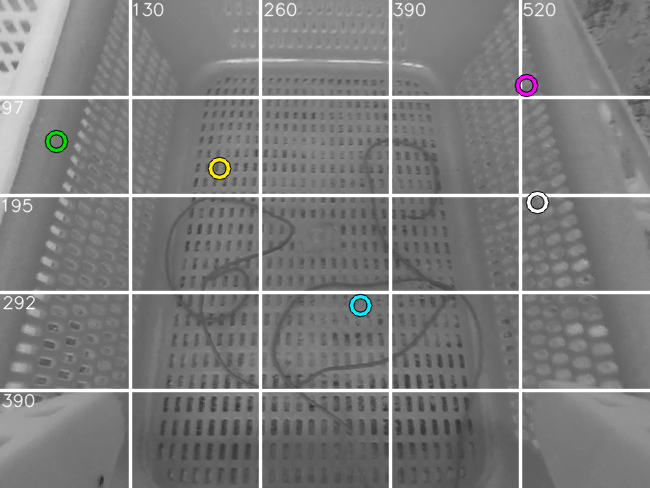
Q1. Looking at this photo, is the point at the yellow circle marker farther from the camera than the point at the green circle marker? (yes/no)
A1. Yes.

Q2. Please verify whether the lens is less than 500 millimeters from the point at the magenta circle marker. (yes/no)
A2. Yes.

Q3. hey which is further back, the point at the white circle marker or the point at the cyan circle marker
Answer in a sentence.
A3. Looking at the point at the white circle marker and the point at the cyan circle marker, the one further back is the point at the cyan circle marker.

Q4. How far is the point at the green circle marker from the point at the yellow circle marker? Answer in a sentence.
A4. The point at the green circle marker and the point at the yellow circle marker are 115 millimeters apart.

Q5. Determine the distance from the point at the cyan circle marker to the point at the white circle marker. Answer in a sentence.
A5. The vector from the point at the cyan circle marker to the point at the white circle marker has a length of 111 millimeters.

